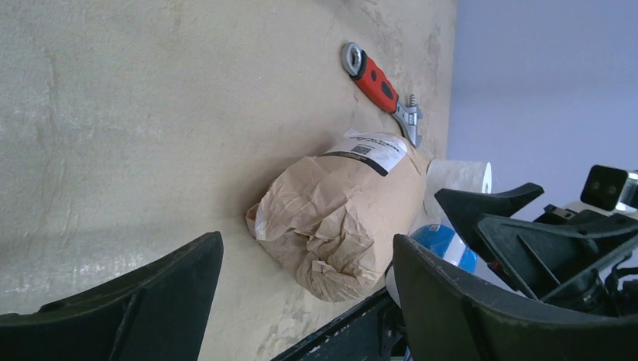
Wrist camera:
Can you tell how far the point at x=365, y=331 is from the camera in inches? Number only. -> 17.6
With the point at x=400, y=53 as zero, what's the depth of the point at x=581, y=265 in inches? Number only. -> -8.7
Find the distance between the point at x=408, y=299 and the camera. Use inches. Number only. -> 4.6
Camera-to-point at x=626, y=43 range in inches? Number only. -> 24.0
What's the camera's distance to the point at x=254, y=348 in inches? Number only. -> 11.0
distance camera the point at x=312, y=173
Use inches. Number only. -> 8.9
